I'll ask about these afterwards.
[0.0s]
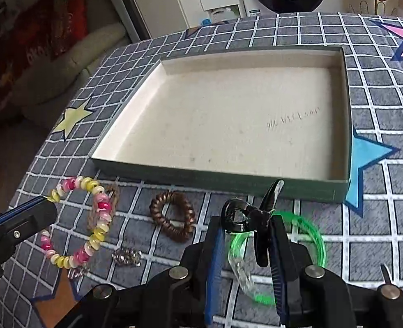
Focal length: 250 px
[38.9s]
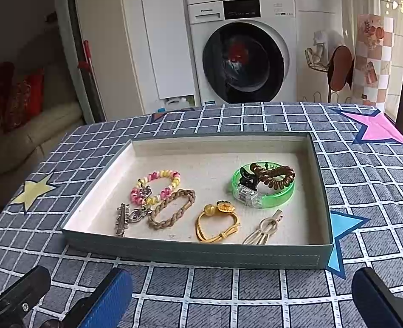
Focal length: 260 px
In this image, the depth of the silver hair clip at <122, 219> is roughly 30 cm.
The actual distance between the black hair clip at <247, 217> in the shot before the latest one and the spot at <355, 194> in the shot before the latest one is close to 13 cm.
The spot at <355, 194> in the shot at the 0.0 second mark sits 19 cm from the camera.
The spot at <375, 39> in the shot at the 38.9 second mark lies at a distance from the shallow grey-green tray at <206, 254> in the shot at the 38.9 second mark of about 107 cm.
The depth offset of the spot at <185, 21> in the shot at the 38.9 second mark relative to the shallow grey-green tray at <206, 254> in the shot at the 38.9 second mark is 111 cm.
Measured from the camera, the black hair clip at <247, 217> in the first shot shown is 12 cm away.
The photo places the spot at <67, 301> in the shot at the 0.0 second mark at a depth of 23 cm.
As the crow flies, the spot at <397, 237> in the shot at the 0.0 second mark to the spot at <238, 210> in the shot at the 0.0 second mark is 14 cm.
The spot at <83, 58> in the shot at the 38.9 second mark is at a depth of 120 cm.
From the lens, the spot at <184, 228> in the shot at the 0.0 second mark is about 22 cm away.
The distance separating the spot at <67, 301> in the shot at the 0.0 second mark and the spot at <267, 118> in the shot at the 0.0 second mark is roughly 31 cm.
